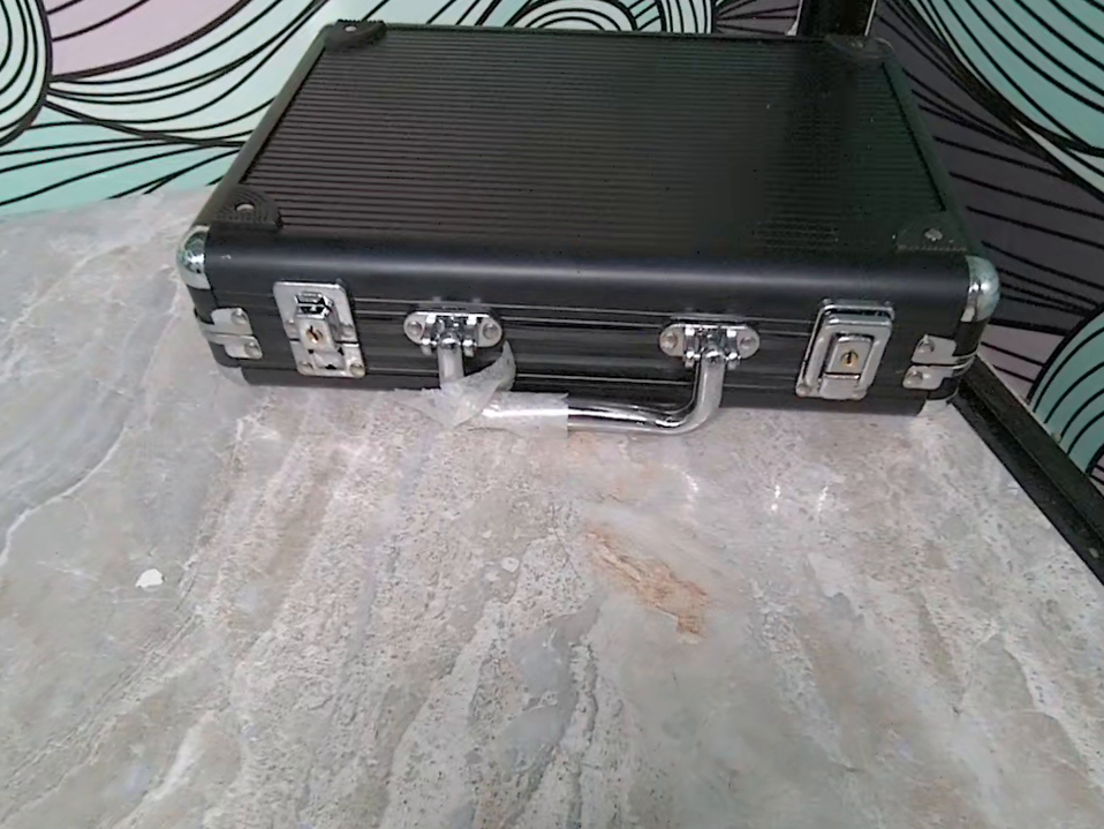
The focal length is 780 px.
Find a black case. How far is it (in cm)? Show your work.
Location: (594, 185)
Opposite edges: (206, 203), (967, 228)
Size in the image = √((967 − 206)² + (228 − 203)²) = 761 px
True size ≈ 29.0 cm
Distance from the camera = focal length × true size ÷ size in the image = 780 × 29.0 ÷ 761 = 29.7 cm
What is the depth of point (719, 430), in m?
0.319
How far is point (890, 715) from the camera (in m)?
0.244
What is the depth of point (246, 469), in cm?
29.3
